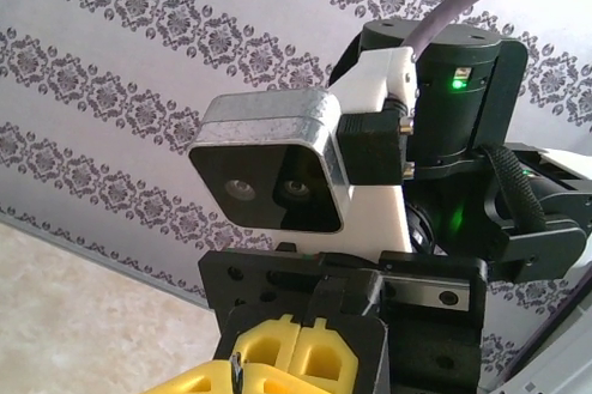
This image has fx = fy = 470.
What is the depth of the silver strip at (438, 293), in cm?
15.0
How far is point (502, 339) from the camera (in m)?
0.775
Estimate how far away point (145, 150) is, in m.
0.696
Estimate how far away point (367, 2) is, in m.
0.590
